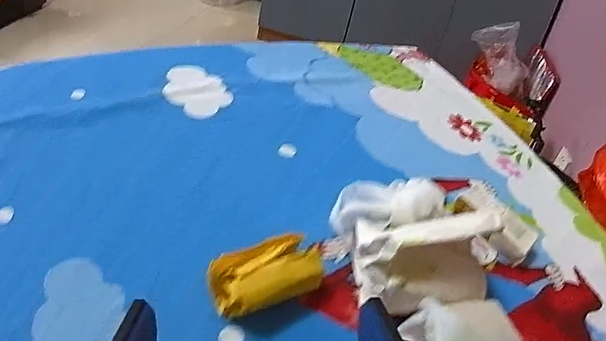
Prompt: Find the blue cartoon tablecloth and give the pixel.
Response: x=51, y=191

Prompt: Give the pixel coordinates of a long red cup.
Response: I can't tell, because I don't see any long red cup.

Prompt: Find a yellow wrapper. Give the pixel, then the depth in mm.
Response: x=264, y=274, 210 millimetres

